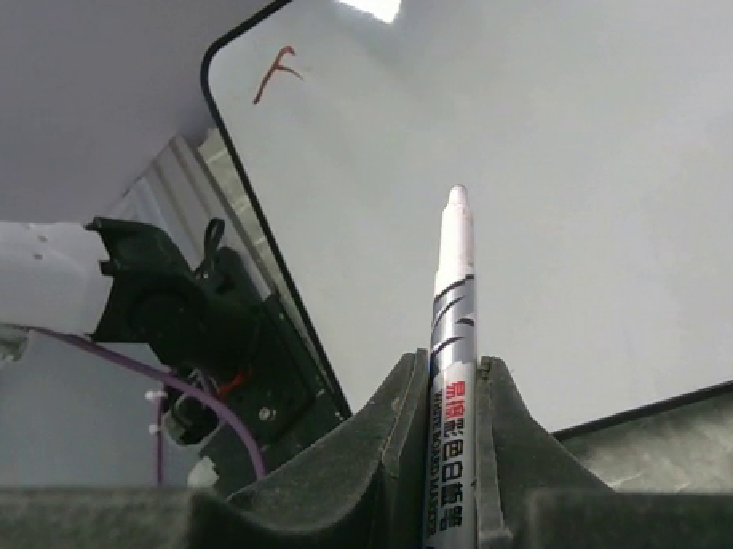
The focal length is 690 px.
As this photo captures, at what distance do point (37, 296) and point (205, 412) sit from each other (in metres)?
0.183

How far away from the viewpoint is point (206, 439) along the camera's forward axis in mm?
599

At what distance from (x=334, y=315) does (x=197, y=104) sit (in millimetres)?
440

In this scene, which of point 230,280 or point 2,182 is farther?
point 2,182

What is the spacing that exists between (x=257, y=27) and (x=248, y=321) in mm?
242

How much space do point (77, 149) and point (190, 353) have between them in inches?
13.32

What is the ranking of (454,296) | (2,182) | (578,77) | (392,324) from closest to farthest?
(454,296)
(578,77)
(392,324)
(2,182)

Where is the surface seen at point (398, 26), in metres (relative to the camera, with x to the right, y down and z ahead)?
(0.018, -0.135, 0.381)

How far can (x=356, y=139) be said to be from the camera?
1.330ft

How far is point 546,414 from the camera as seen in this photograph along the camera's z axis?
386mm

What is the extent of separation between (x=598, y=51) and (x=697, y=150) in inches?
2.75

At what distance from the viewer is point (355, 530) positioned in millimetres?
62

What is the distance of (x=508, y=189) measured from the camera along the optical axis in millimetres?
366

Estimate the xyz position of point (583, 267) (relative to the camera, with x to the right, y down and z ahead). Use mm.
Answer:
(116, -4, 358)

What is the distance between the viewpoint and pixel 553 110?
348 mm

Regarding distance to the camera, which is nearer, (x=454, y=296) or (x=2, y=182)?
(x=454, y=296)

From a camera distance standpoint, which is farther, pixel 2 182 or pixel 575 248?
pixel 2 182

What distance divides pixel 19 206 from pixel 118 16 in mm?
229

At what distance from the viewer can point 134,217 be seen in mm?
793

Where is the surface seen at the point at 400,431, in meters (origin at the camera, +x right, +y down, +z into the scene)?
(0.005, 0.022, 0.100)

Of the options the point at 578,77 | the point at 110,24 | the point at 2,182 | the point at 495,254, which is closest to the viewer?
the point at 578,77

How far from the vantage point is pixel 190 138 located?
803 millimetres

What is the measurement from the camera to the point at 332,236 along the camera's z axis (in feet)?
1.398
